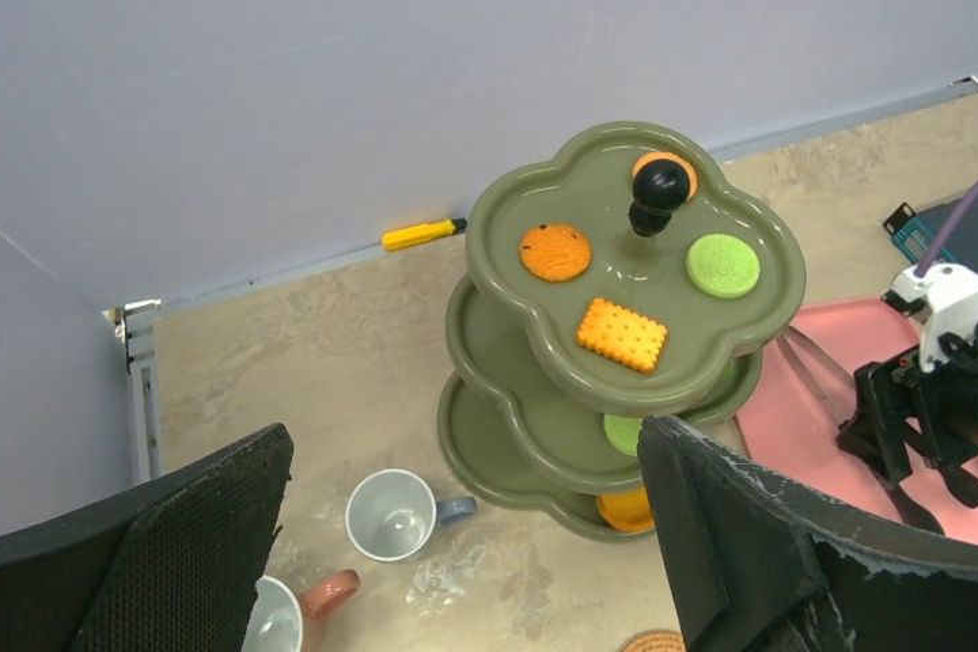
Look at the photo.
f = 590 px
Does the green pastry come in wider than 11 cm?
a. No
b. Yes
a
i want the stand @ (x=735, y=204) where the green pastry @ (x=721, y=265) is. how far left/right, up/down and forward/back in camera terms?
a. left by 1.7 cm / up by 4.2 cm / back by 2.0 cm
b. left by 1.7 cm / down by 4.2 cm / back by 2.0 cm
b
